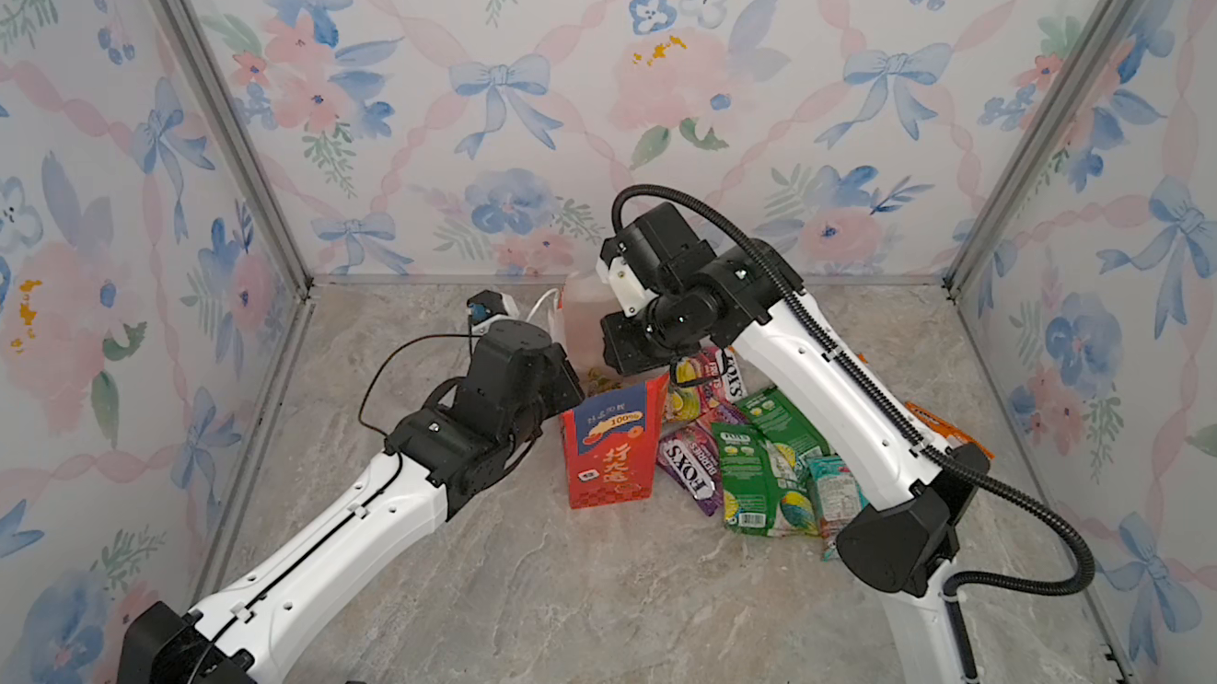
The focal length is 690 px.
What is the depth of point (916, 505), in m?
0.502
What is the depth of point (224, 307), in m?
1.030
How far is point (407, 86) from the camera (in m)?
0.987
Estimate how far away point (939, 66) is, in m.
0.966
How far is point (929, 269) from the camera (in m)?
1.261
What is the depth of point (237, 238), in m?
1.073
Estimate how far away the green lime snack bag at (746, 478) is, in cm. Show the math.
Real span: about 16.3 cm
Opposite edges: (740, 422), (752, 535)
Apparent span = sqrt((752 - 740)^2 + (535 - 422)^2) = 114 px
Distance = focal length * real span / apparent span = 690 * 16.3 / 114 = 98.7 cm
